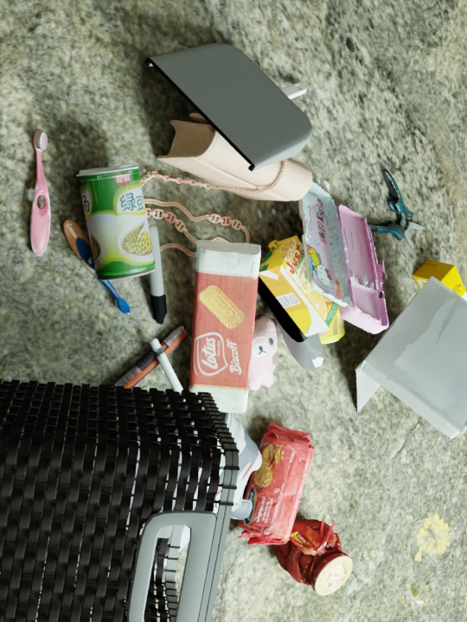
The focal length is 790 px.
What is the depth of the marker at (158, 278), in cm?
94.6
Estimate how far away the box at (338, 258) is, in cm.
105.0
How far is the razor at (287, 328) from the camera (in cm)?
106.2
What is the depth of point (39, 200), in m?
0.842
